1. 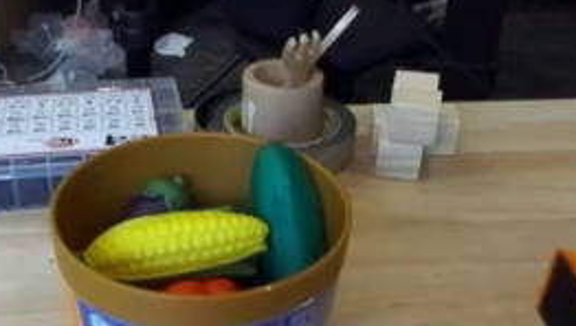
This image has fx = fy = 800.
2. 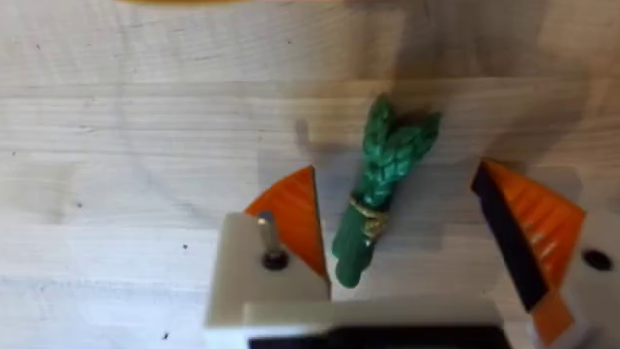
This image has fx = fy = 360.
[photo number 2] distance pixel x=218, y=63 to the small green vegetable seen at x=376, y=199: 0.11 m
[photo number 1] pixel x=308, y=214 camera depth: 0.38 m
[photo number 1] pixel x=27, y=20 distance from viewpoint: 3.11 m
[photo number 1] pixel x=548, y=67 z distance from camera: 3.02 m
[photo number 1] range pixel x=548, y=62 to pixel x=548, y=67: 0.05 m
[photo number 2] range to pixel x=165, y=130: 0.21 m
